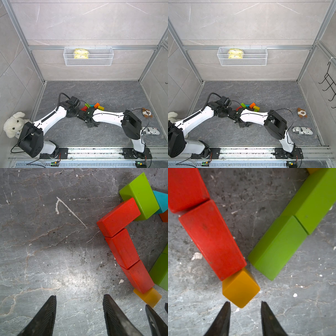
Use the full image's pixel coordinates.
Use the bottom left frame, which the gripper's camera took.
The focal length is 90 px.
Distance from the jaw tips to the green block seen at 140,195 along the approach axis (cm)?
Roughly 10.1 cm.
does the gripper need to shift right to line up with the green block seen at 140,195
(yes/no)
Yes.
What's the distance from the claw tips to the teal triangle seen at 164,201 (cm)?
Roughly 19.2 cm.
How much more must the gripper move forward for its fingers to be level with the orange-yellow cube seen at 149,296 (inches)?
Roughly 2.3 in.
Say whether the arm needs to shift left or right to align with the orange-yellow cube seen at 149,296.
Right.
